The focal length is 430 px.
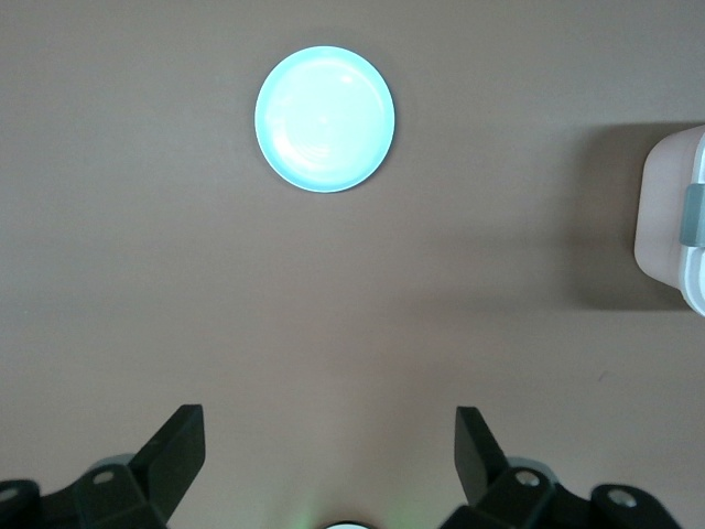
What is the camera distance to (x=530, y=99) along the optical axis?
56.4 centimetres

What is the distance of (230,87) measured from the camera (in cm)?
57.8

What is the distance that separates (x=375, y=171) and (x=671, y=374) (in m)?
0.532

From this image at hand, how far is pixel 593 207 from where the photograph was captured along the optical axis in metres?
0.588

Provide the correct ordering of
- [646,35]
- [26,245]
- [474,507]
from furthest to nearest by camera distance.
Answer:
[26,245], [646,35], [474,507]

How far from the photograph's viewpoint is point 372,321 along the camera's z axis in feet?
2.078

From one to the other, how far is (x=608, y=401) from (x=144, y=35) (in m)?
0.846

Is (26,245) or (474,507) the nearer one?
(474,507)

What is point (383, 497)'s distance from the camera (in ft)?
2.268

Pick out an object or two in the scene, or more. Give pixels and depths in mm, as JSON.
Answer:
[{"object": "box", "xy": [672, 209], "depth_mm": 494}]

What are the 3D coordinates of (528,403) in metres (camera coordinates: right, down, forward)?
(0.263, 0.206, 0.649)

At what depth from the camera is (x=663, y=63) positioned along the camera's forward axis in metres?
0.548

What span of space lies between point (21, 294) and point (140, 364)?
208 millimetres

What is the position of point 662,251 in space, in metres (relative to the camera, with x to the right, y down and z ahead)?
(0.373, -0.021, 0.515)

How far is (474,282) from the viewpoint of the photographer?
24.24 inches

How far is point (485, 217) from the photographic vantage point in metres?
0.597

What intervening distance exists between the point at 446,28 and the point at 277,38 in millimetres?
223

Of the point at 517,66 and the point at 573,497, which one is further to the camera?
the point at 517,66
